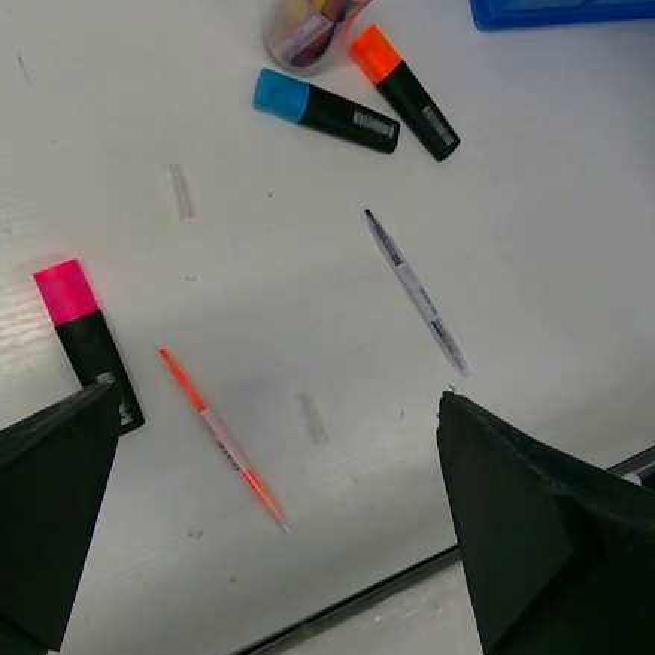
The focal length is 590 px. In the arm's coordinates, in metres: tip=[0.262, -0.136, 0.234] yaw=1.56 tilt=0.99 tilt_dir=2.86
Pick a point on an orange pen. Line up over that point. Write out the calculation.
Orange pen: pixel (224, 439)
Where the gripper would land: (151, 381)
Gap right in the image ≈ 0.046 m
Gap up in the image ≈ -0.037 m
Image right, in the arm's axes = (cos(yaw), sin(yaw)) = (cos(1.56), sin(1.56)) = (0.011, 1.000)
Image up, in the arm's axes = (-sin(yaw), cos(yaw)) = (-1.000, 0.011)
Move = gap right * image right + gap up * image up = 0.046 * (0.011, 1.000) + (-0.037) * (-1.000, 0.011) = (0.038, 0.046) m
Target = tip + move = (0.262, -0.136) + (0.038, 0.046) = (0.300, -0.090) m
Distance to move = sqrt(0.038^2 + 0.046^2) = 0.060 m
Lined up already (within 0.02 m)? 0.060 >= 0.02, so no
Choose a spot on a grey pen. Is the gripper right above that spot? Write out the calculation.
Grey pen: pixel (385, 242)
Where the gripper would land: (151, 381)
Gap right in the image ≈ 0.160 m
Gap up in the image ≈ 0.098 m
Image right, in the arm's axes = (cos(yaw), sin(yaw)) = (cos(1.56), sin(1.56)) = (0.011, 1.000)
Image up, in the arm's axes = (-sin(yaw), cos(yaw)) = (-1.000, 0.011)
Move = gap right * image right + gap up * image up = 0.160 * (0.011, 1.000) + 0.098 * (-1.000, 0.011) = (-0.096, 0.161) m
Target = tip + move = (0.262, -0.136) + (-0.096, 0.161) = (0.166, 0.025) m
Distance to move = sqrt((-0.096)^2 + 0.161^2) = 0.187 m
Lined up (within 0.02 m)? 0.187 >= 0.02, so no
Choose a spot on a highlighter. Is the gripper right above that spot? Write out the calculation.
Highlighter: pixel (373, 51)
Where the gripper would land: (151, 381)
Gap right in the image ≈ 0.143 m
Gap up in the image ≈ 0.228 m
Image right, in the arm's axes = (cos(yaw), sin(yaw)) = (cos(1.56), sin(1.56)) = (0.011, 1.000)
Image up, in the arm's axes = (-sin(yaw), cos(yaw)) = (-1.000, 0.011)
Move = gap right * image right + gap up * image up = 0.143 * (0.011, 1.000) + 0.228 * (-1.000, 0.011) = (-0.226, 0.146) m
Target = tip + move = (0.262, -0.136) + (-0.226, 0.146) = (0.036, 0.010) m
Distance to move = sqrt((-0.226)^2 + 0.146^2) = 0.269 m
Lined up (within 0.02 m)? 0.269 >= 0.02, so no
